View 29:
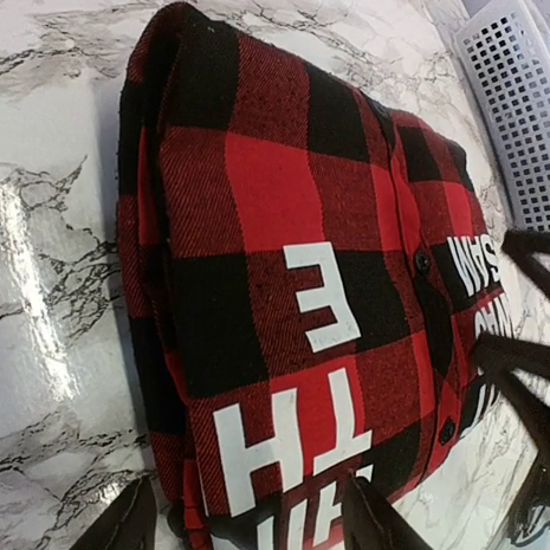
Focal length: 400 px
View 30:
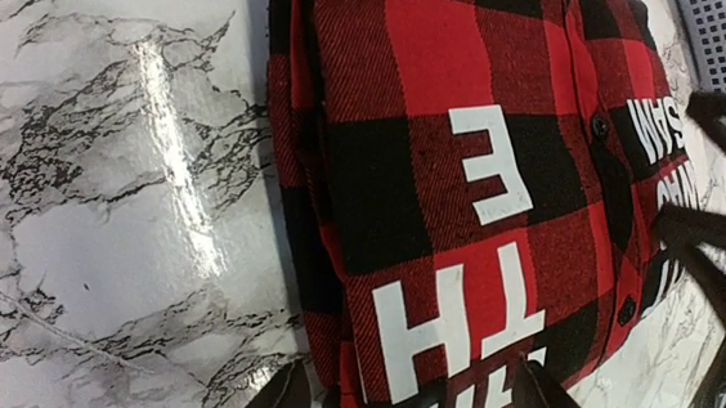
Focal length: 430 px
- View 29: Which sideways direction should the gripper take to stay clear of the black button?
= left
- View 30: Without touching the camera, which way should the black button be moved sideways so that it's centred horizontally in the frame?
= left
